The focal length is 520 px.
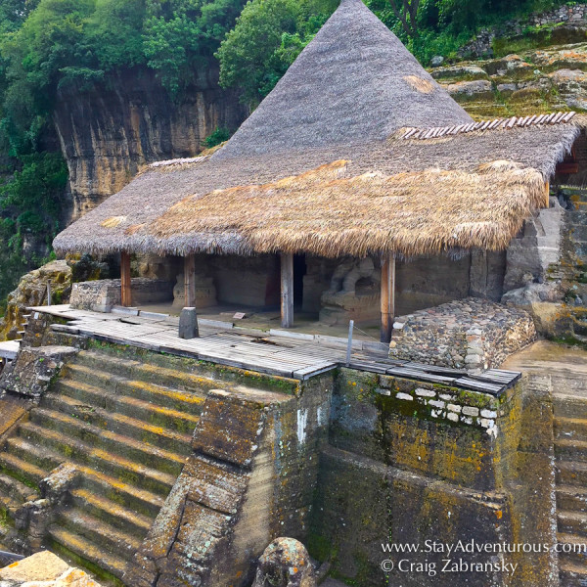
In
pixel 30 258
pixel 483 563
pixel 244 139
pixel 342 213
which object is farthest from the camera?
pixel 30 258

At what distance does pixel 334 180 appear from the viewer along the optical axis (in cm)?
804

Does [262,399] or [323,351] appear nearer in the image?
[262,399]

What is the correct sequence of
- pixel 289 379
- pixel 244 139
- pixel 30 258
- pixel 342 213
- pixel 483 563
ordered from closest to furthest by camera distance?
pixel 483 563
pixel 289 379
pixel 342 213
pixel 244 139
pixel 30 258

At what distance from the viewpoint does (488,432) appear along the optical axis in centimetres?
513

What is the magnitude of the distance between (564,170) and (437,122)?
7.98ft

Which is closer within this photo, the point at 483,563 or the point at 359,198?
the point at 483,563

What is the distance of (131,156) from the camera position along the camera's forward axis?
23812mm

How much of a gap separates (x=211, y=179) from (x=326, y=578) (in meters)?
7.36

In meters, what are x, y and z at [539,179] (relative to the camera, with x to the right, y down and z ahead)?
(2.94, -1.36, 6.19)

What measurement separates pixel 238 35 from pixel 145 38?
531cm

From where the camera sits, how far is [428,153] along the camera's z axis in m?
7.86

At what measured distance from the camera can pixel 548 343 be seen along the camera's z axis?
7.21 metres

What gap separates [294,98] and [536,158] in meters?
5.82

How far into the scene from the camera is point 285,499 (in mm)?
5742

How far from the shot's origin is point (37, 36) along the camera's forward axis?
73.9 feet

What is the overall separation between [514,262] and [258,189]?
13.8ft

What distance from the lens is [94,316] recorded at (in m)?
10.0

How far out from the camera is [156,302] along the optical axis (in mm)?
11586

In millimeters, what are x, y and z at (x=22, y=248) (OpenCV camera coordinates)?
(-13859, -2281, 26531)

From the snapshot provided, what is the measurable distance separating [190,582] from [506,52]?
17511mm

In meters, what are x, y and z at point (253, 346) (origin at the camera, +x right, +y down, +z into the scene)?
(-0.57, 0.76, 7.43)

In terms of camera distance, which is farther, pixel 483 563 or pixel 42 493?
pixel 42 493
